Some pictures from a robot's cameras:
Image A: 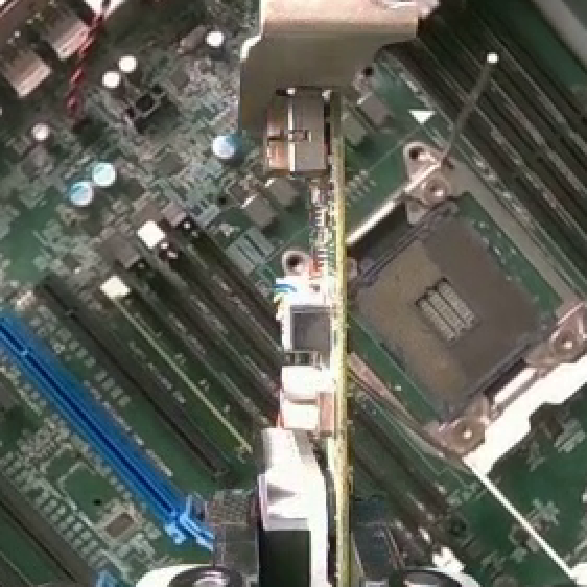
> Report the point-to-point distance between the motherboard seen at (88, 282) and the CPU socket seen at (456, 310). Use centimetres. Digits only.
12.7
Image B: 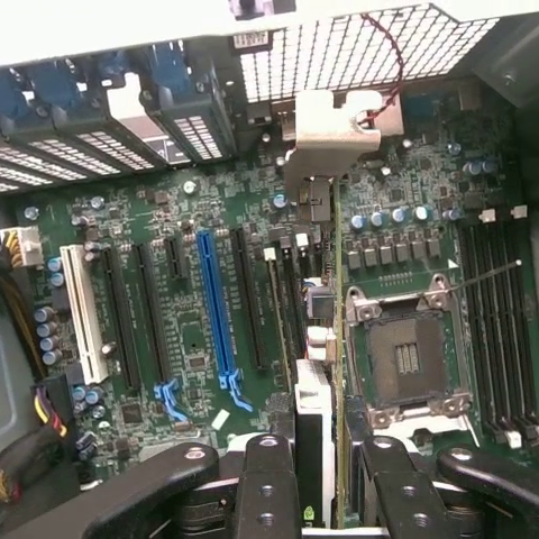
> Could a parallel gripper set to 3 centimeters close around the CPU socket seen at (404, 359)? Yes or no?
no
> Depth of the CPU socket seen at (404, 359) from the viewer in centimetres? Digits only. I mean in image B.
28.8
